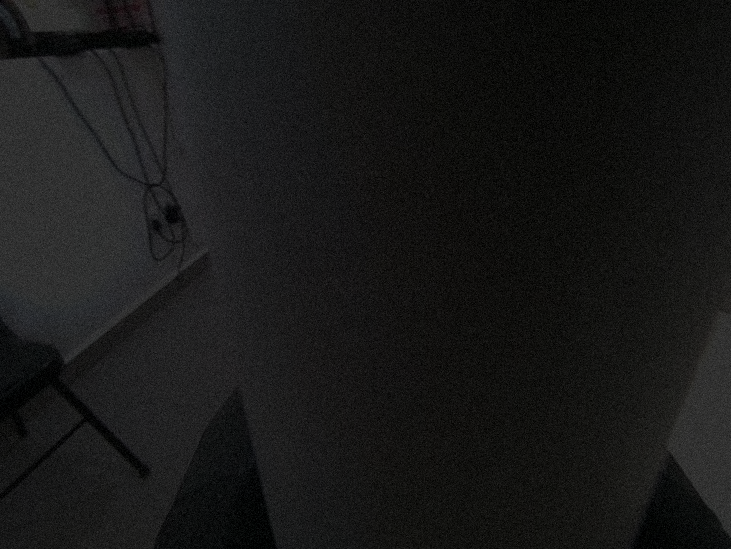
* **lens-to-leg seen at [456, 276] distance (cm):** 5.3
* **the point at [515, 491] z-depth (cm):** 6.1
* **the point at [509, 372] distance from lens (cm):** 5.6
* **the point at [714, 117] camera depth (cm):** 5.2
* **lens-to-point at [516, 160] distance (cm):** 5.0
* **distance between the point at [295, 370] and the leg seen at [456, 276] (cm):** 2.5
